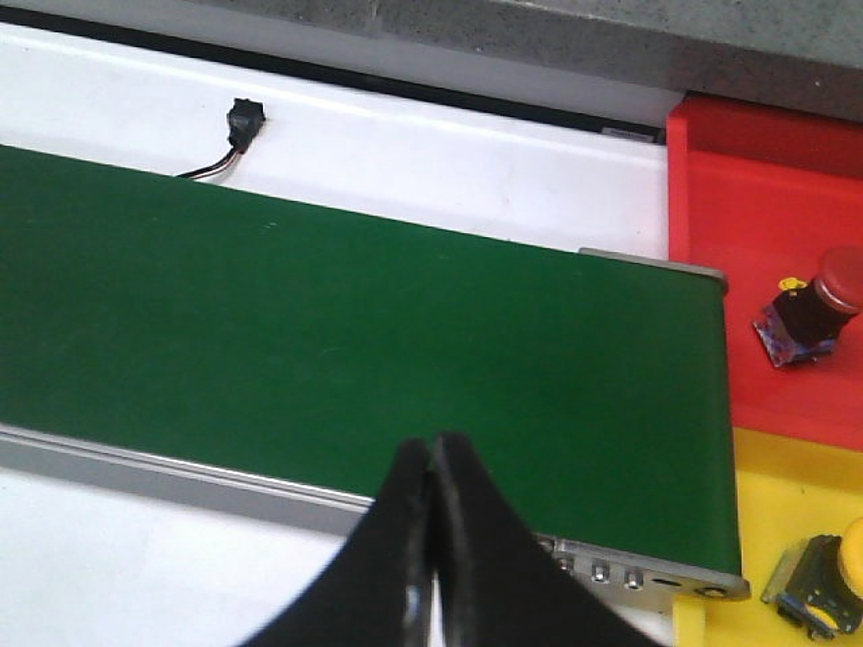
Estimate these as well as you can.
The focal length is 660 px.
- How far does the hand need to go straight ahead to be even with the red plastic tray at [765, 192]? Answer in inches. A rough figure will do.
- 15 in
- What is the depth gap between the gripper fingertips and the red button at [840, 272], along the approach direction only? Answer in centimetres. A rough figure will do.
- 23 cm
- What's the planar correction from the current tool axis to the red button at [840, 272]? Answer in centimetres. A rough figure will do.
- 21 cm right, 3 cm down
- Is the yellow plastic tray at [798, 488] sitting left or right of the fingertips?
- right
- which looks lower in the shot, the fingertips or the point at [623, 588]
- the point at [623, 588]
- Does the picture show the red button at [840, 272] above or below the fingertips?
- above
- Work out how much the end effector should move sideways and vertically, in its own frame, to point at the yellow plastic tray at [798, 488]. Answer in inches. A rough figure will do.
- 8 in right, 6 in down
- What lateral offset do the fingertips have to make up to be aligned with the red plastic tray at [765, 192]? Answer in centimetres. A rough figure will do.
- 23 cm right
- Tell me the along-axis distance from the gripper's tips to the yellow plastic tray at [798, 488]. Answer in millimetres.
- 205 mm
